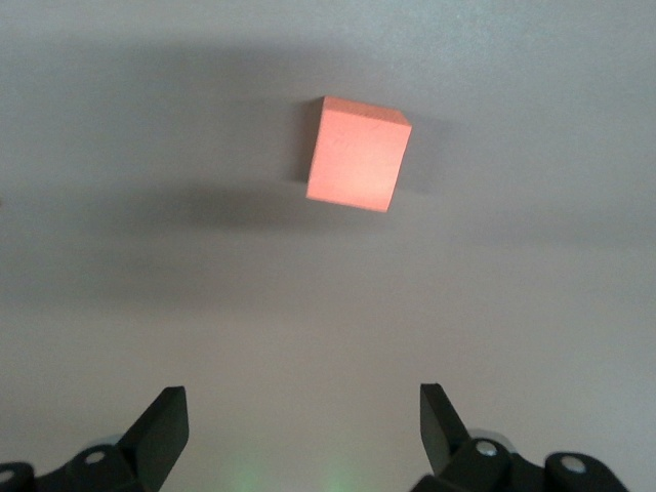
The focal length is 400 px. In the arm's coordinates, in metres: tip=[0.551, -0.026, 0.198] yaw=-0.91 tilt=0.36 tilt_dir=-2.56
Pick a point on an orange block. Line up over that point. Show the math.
Orange block: at (363, 137)
Going straight down, the gripper lands at: (322, 209)
Error right in the image ≈ 0.030 m
Error up in the image ≈ 0.074 m
Image right, in the arm's axes = (cos(yaw), sin(yaw)) = (cos(-0.91), sin(-0.91)) = (0.614, -0.790)
Image up, in the arm's axes = (-sin(yaw), cos(yaw)) = (0.790, 0.614)
Move = error right · image right + error up · image up = 0.030 · (0.614, -0.790) + 0.074 · (0.790, 0.614) = (0.077, 0.022) m
New position = tip + move = (0.551, -0.026) + (0.077, 0.022) = (0.628, -0.004) m
Length of the move = √(0.077² + 0.022²) = 0.080 m
Lined up already (within 0.02 m)? 0.080 ≥ 0.02, so no
